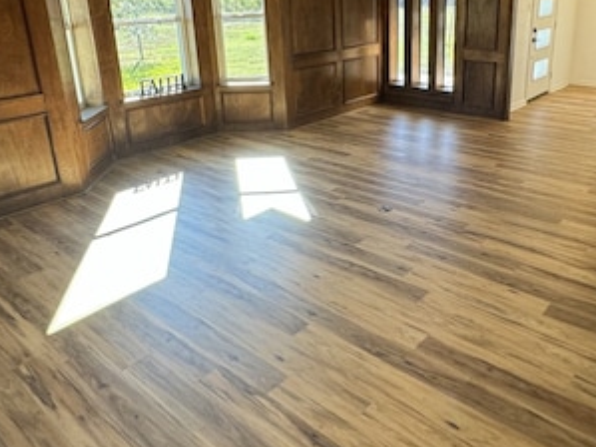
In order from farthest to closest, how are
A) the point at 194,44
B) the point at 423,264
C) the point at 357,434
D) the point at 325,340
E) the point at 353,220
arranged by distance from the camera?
the point at 194,44
the point at 353,220
the point at 423,264
the point at 325,340
the point at 357,434

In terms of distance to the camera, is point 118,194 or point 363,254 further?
point 118,194

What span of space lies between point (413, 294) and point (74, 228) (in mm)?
2311

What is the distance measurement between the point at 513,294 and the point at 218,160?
3.03 meters

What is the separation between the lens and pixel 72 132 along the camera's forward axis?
13.3 ft

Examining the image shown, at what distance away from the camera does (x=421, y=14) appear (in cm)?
583

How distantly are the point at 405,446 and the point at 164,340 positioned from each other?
1.18 m

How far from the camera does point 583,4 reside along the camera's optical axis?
6500 mm

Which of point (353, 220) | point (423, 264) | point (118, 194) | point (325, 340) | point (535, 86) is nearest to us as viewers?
point (325, 340)

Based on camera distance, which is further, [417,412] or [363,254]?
[363,254]

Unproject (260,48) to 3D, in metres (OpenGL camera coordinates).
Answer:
(-0.37, 1.88, -5.28)

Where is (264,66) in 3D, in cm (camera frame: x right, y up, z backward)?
(-33, 171, -536)

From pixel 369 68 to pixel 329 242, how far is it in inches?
150

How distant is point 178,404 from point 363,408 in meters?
0.71

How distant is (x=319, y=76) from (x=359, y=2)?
109 cm

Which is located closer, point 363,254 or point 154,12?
point 363,254

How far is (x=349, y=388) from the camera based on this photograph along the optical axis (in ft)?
6.98

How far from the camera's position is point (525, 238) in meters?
3.06

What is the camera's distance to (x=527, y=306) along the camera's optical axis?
247 centimetres

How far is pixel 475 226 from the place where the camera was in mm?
3249

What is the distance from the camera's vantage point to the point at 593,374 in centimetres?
204

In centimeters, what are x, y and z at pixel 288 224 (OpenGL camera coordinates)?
(-4, 2, -347)

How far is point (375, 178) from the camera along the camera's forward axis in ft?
13.6
